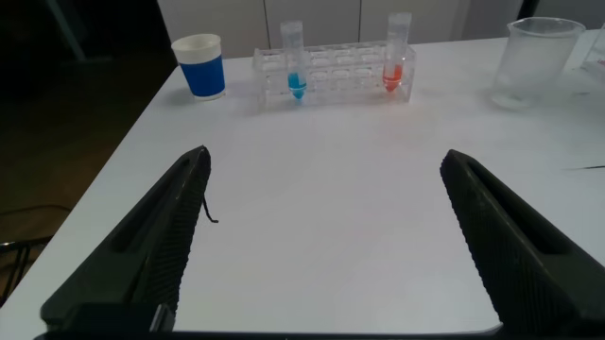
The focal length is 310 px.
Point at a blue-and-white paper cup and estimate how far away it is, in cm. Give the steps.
Location: (202, 70)
Opposite edges: (194, 35), (201, 99)
Apparent size = sqrt((201 - 194)^2 + (99 - 35)^2) = 64 px
Actual size ≈ 10.7 cm
Distance from the camera = focal length * actual size / apparent size = 310 * 10.7 / 64 = 51.8 cm
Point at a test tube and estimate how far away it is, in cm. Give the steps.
Location: (290, 26)
Opposite edges: (291, 22), (297, 98)
Apparent size = sqrt((297 - 291)^2 + (98 - 22)^2) = 76 px
Actual size ≈ 10.8 cm
Distance from the camera = focal length * actual size / apparent size = 310 * 10.8 / 76 = 44.1 cm
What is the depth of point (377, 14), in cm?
122.5
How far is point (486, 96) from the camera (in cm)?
46.9
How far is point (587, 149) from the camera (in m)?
0.362
